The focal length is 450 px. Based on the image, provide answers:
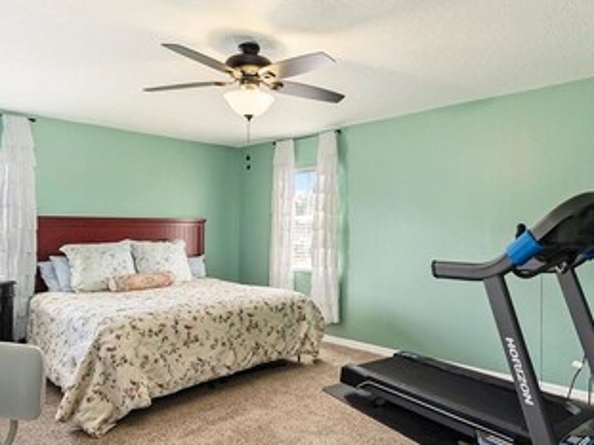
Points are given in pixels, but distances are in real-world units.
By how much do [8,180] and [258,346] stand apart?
2747 mm

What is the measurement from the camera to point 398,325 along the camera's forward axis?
13.9 ft

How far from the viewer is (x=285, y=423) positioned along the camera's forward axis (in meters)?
2.85

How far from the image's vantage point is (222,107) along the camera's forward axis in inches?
166

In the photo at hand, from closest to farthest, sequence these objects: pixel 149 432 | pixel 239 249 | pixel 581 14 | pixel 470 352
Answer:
pixel 581 14 → pixel 149 432 → pixel 470 352 → pixel 239 249

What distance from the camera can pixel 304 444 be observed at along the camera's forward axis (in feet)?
8.44

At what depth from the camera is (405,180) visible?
426 centimetres

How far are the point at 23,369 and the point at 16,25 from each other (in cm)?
187

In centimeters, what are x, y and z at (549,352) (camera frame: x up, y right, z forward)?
(-99, 193, 322)

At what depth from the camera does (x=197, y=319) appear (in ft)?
10.9

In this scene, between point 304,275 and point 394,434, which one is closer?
point 394,434

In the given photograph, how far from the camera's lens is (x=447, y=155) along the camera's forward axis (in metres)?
3.94

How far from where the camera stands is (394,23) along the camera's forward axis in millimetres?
2442

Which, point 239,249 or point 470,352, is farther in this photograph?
point 239,249

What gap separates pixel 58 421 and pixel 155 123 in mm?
2975

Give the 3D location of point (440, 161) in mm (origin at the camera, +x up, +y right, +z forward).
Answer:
(536, 1312, 3996)

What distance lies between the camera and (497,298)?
2.16 metres

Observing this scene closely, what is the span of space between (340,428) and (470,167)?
2.38m

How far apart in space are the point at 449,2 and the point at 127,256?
12.0 feet

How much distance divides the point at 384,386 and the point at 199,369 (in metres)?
1.33

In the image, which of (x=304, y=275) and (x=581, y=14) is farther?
(x=304, y=275)

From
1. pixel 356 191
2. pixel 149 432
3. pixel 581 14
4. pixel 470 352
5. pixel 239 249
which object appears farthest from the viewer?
pixel 239 249

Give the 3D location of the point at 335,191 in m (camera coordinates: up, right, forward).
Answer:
(0.31, 0.44, 4.80)
